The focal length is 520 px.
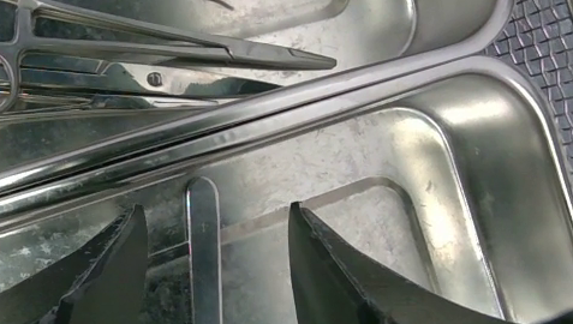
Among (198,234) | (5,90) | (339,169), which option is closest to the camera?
(5,90)

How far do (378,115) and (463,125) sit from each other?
3.2 cm

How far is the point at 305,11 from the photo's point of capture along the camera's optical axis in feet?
0.673

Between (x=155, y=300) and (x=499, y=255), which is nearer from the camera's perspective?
(x=155, y=300)

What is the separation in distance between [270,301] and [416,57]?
3.89 inches

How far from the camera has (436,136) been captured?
0.732ft

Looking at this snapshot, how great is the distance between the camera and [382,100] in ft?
0.561

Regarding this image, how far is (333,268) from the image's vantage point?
0.325ft

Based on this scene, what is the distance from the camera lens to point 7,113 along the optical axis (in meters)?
0.157

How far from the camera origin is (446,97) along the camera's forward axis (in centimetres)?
20.3

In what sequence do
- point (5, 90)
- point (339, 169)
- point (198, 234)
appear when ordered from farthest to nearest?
point (339, 169) > point (198, 234) > point (5, 90)

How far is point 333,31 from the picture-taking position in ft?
0.685

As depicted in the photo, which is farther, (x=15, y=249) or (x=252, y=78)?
(x=252, y=78)

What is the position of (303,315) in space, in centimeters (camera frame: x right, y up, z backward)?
(0.4, -3.6, -12.3)

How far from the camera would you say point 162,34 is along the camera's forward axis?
0.180 m

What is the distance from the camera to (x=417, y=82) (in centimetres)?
17.0

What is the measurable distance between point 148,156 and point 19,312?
6.8cm

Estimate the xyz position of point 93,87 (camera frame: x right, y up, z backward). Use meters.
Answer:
(-0.066, 0.025, -0.169)

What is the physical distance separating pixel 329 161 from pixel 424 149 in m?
0.043

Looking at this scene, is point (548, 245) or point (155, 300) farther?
point (548, 245)

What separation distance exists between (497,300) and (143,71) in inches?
6.77

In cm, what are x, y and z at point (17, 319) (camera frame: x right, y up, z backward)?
(-3.7, -2.2, -6.8)

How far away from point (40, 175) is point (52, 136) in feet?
0.155
